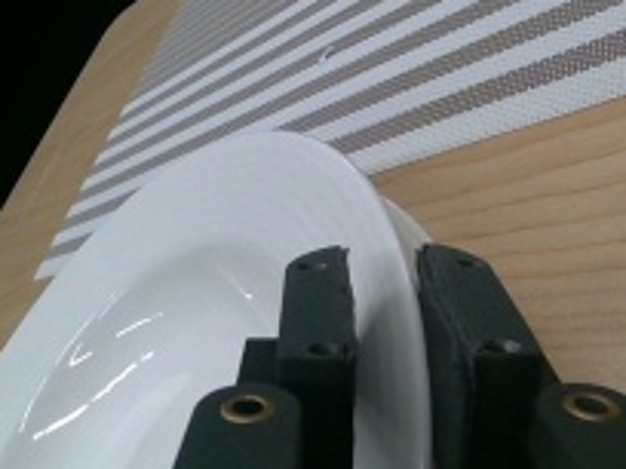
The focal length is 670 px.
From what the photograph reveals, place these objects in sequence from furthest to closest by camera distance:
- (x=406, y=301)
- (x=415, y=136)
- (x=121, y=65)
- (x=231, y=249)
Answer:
(x=121, y=65), (x=415, y=136), (x=231, y=249), (x=406, y=301)

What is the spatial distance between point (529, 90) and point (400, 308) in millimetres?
135

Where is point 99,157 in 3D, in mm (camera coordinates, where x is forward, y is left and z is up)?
(481, 151, 54)

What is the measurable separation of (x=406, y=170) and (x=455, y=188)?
0.085ft

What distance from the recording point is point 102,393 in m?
0.21

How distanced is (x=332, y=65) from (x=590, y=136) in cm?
14.9

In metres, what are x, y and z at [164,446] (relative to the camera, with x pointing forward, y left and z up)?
(0.191, 0.043, -0.061)

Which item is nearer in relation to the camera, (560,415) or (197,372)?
(560,415)

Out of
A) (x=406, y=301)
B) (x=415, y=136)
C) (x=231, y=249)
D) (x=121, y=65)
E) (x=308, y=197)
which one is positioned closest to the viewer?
(x=406, y=301)

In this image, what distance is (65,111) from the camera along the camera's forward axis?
638 mm

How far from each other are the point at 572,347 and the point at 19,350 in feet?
0.59

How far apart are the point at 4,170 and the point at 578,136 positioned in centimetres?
132.6

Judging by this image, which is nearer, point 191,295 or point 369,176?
point 191,295

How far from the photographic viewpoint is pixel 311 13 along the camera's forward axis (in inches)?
13.80

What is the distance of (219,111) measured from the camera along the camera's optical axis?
1.207ft

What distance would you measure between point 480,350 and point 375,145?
17.7cm

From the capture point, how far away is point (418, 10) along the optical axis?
0.900ft

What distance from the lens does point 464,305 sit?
0.269 ft

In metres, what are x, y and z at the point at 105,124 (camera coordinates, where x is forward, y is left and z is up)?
(0.514, 0.157, 0.084)

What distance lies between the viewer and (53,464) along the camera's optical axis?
212 millimetres

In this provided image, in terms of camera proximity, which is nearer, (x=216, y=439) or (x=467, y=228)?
(x=216, y=439)

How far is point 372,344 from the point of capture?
94mm

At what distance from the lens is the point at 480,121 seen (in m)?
0.21
